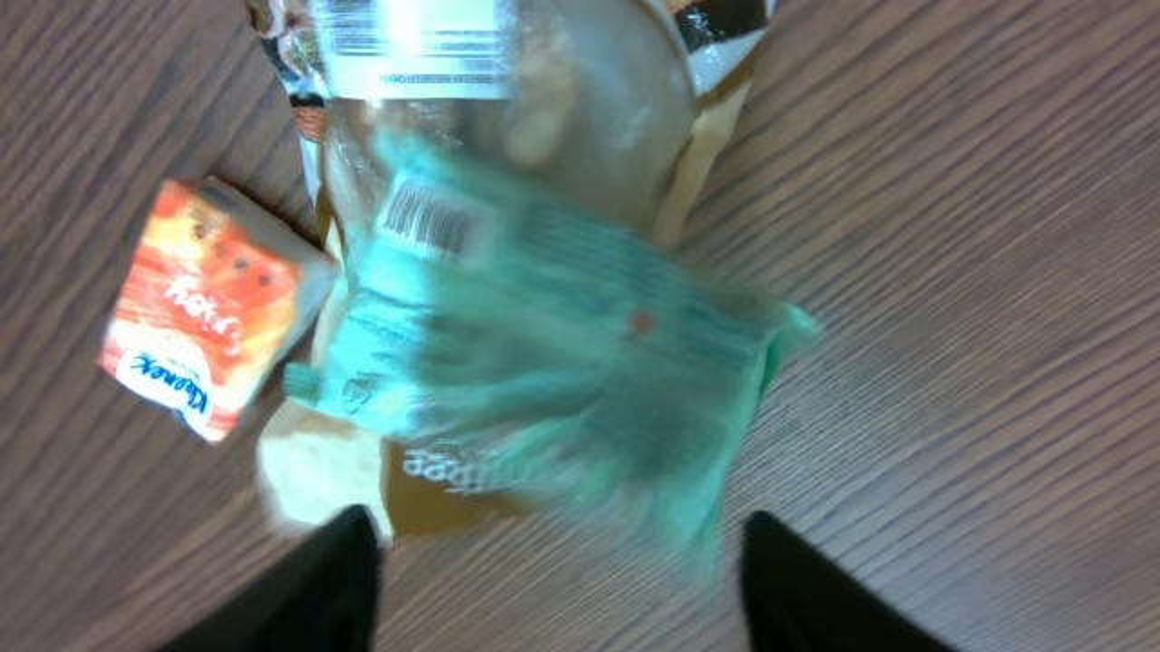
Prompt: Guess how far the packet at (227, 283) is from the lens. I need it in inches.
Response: 7.2 in.

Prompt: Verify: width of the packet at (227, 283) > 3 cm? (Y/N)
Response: Y.

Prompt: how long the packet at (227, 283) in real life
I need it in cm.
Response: 7.6 cm.

